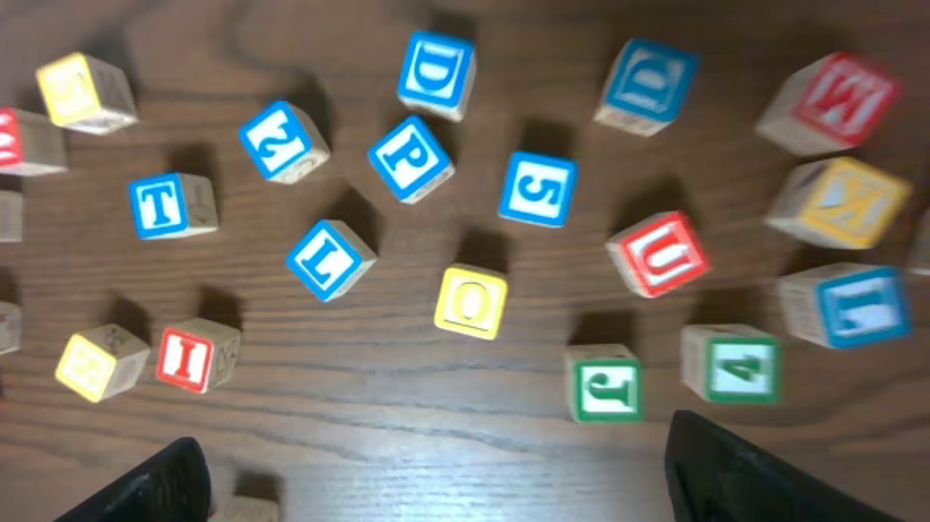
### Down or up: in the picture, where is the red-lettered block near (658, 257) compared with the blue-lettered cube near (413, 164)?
Down

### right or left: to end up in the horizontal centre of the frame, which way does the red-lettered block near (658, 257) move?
Left

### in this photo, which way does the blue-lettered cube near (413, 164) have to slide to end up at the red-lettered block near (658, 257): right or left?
Right

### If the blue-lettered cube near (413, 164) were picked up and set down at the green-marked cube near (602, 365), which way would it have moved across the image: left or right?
Right

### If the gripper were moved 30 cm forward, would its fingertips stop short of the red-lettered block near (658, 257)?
No

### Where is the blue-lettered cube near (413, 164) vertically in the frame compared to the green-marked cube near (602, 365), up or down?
Up

